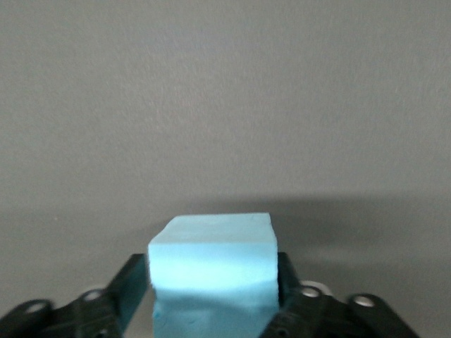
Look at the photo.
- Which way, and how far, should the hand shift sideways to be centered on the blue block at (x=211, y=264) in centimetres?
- Right 0.3 cm
